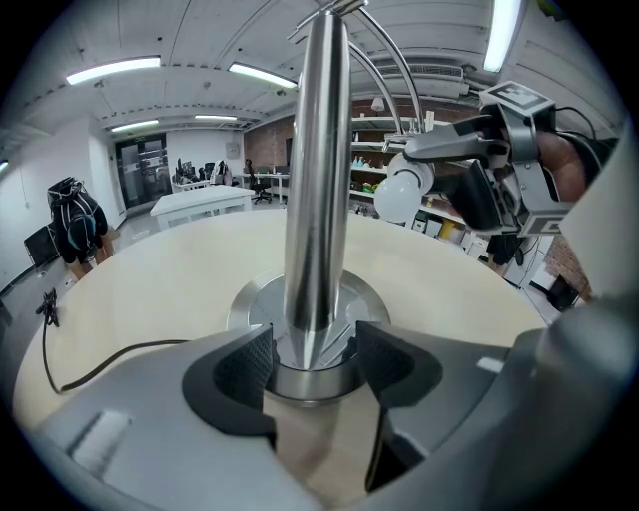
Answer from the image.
The surface at <280, 243> sits 315 mm from the camera.
The camera's distance to the surface at <380, 257> comes out to 275 mm.
When the pole at <318, 200> and the surface at <223, 140> are compared by camera distance, the farther is the surface at <223, 140>.
